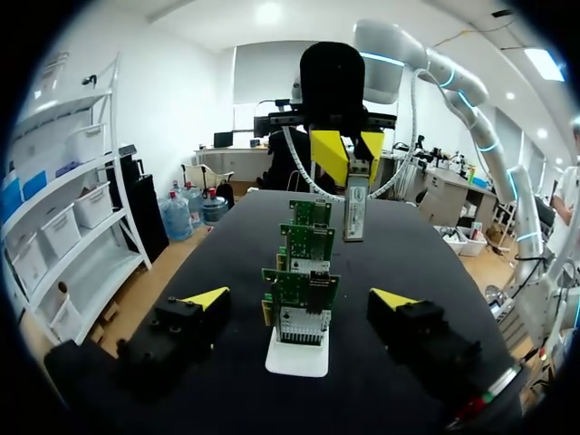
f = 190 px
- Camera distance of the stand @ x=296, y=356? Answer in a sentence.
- In camera coordinates, the stand @ x=296, y=356 has a depth of 21 centimetres.
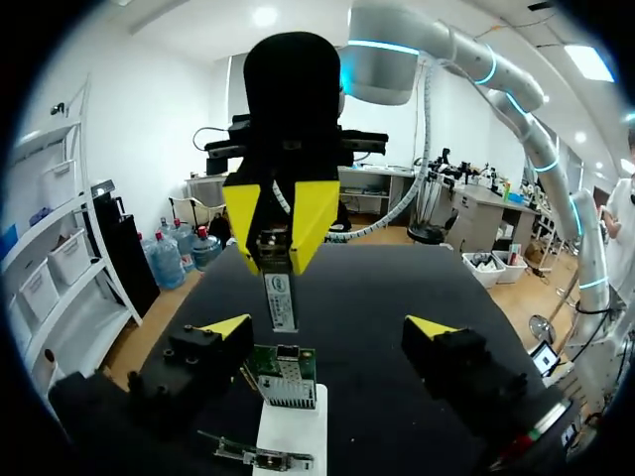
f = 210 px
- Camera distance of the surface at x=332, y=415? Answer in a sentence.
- In camera coordinates, the surface at x=332, y=415 has a depth of 19 centimetres.
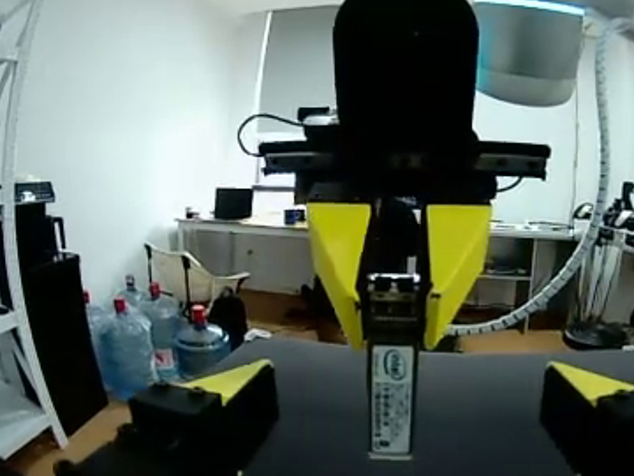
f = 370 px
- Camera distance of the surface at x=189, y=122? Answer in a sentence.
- In camera coordinates, the surface at x=189, y=122 has a depth of 269 centimetres.
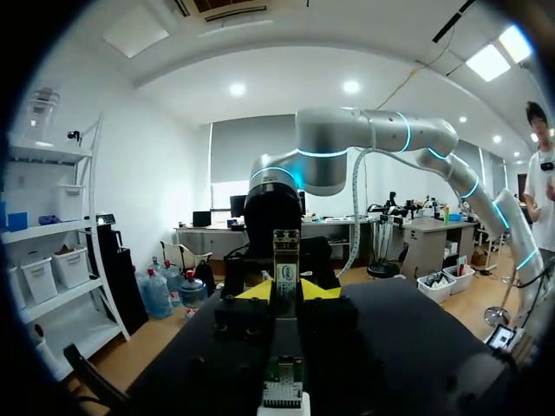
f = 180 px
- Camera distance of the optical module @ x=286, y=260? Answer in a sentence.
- In camera coordinates, the optical module @ x=286, y=260 has a depth of 10 centimetres.
